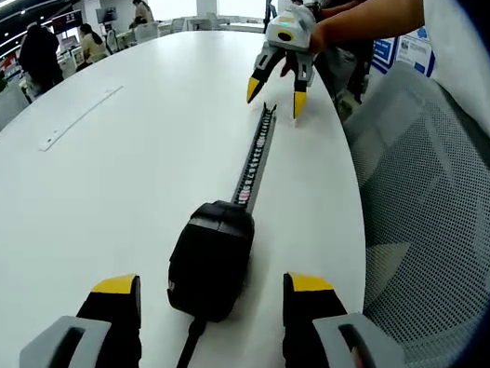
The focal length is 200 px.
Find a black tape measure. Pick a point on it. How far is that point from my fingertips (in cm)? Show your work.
Where the fingertips would meet: at (226, 272), depth ≈ 11.6 cm
Black tape measure: at (209, 257), depth ≈ 10.1 cm
Ahead = object depth - fingertip depth = 10.1 - 11.6 = -1.5 cm
Right of the fingertips ≈ -1.0 cm
Down from the fingertips ≈ -1.7 cm
Total distance = √(ahead² + right² + down²) = √((-1.5)² + (-1.0)² + (-1.7)²) = 2.5 cm
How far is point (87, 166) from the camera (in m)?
0.259
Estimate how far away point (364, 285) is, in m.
0.147
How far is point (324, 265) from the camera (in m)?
0.168
